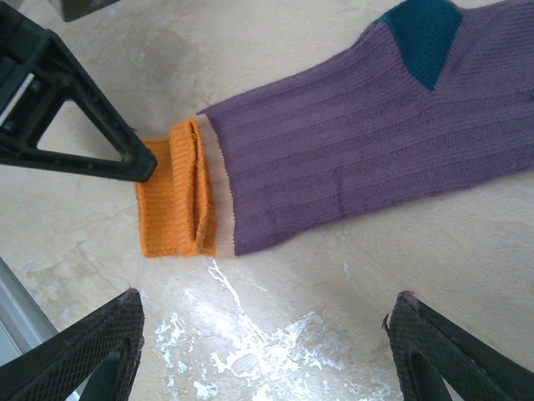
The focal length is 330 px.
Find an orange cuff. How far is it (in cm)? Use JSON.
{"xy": [175, 200], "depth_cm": 18.1}
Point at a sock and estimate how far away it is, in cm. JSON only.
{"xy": [418, 113], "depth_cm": 15.8}
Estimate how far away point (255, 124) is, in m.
0.189
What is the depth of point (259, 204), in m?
0.178
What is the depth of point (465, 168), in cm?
14.8
